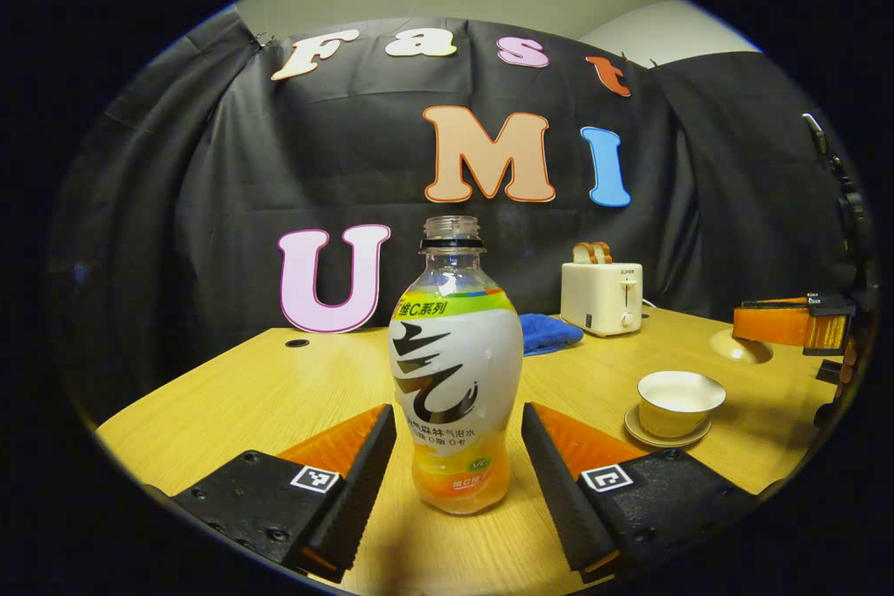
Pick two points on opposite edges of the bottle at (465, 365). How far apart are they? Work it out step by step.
Real size ≈ 5.5 cm
Edges: (391, 365), (520, 365)
Size in the image = 520 - 391 = 129 px
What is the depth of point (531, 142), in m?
0.65
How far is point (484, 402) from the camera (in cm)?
10.6
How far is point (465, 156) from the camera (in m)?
0.62
